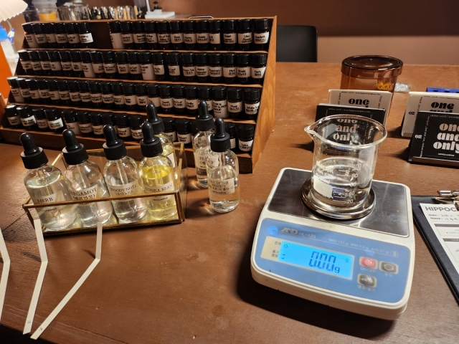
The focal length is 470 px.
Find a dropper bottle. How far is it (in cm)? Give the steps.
Location: (122, 178)
Endpoints: (107, 124), (133, 221)
Apparent size = √((133 - 107)² + (221 - 124)²) = 100 px
True size ≈ 9.6 cm
Depth = focal length × true size / apparent size = 470 × 9.6 / 100 = 45.1 cm
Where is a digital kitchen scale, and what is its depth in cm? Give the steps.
Location: (336, 250)
Endpoints: (256, 231), (412, 267)
Apparent size = √((412 - 256)² + (267 - 231)²) = 160 px
True size ≈ 12.9 cm
Depth = focal length × true size / apparent size = 470 × 12.9 / 160 = 37.9 cm
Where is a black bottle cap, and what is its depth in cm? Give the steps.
Location: (113, 144)
Endpoints: (107, 125), (117, 159)
Apparent size = √((117 - 107)² + (159 - 125)²) = 35 px
True size ≈ 3.2 cm
Depth = focal length × true size / apparent size = 470 × 3.2 / 35 = 43.0 cm
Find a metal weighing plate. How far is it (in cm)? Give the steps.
Location: (375, 221)
Endpoints: (275, 193), (408, 216)
Apparent size = √((408 - 275)² + (216 - 193)²) = 135 px
True size ≈ 12.1 cm
Depth = focal length × true size / apparent size = 470 × 12.1 / 135 = 42.1 cm
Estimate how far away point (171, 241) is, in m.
0.434
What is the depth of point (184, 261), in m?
0.412
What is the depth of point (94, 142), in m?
0.572
